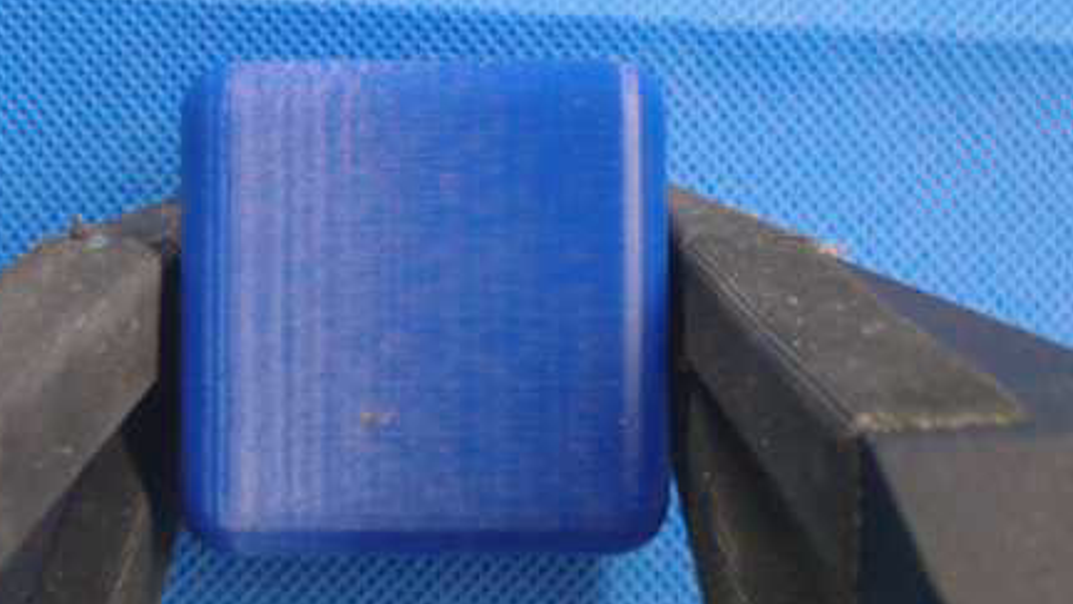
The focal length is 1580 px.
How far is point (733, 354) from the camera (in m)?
0.12
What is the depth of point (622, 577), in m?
0.17
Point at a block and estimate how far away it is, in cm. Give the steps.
Pixel: (425, 254)
Endpoints: (423, 63), (423, 553)
Size in pixels = 553 − 63 = 490 px
True size ≈ 4.1 cm
Depth = focal length × true size / size in pixels = 1580 × 4.1 / 490 = 13.2 cm
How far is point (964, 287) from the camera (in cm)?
17.3
